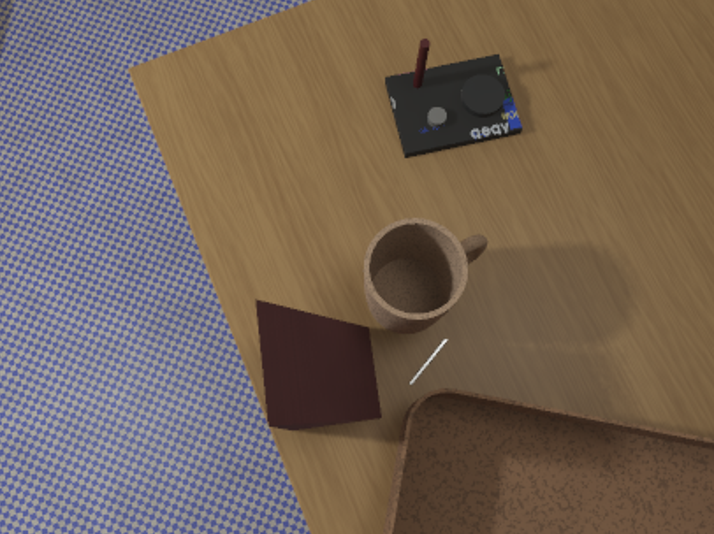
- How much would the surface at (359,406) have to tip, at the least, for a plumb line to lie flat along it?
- around 23 deg
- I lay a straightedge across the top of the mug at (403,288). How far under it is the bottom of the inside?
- around 8 centimetres
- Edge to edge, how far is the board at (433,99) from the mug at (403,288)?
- around 8 centimetres
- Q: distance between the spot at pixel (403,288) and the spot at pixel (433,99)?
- around 17 centimetres
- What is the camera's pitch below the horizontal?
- around 76 deg
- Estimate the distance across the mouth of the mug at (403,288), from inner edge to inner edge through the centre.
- around 6 centimetres
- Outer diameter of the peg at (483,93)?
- around 4 centimetres
